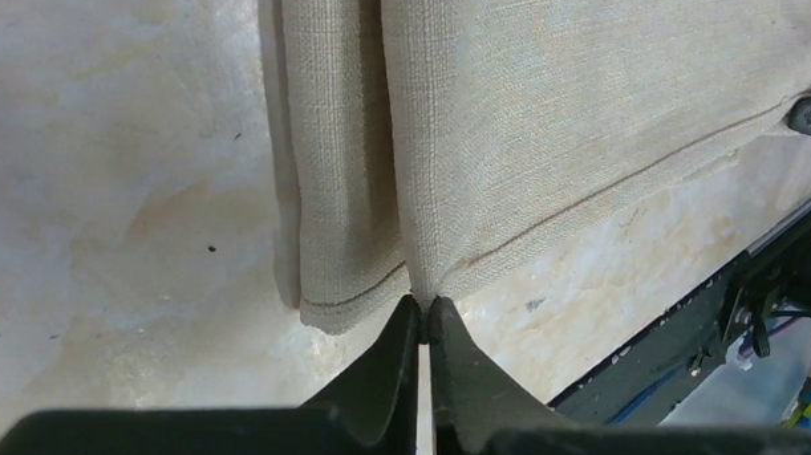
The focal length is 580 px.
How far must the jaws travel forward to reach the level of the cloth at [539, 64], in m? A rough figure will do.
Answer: The approach-axis offset between the TCP and the cloth at [539, 64] is 0.06 meters.
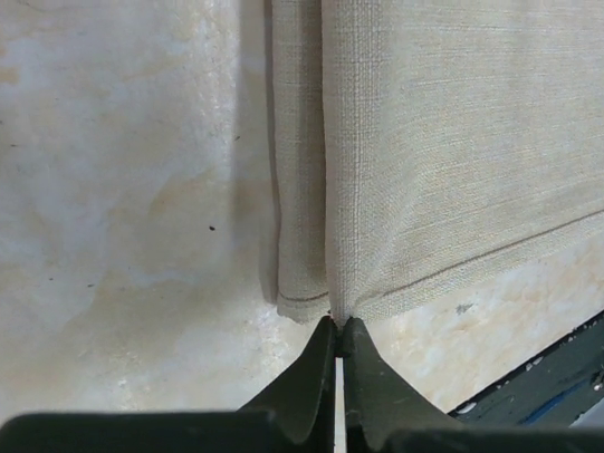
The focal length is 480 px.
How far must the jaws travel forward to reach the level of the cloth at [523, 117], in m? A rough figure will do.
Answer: The approach-axis offset between the TCP and the cloth at [523, 117] is 0.09 meters.
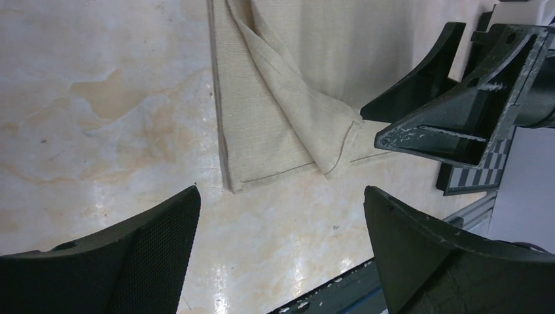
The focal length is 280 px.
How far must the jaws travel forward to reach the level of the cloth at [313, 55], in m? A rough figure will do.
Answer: The approach-axis offset between the TCP and the cloth at [313, 55] is 0.17 meters.
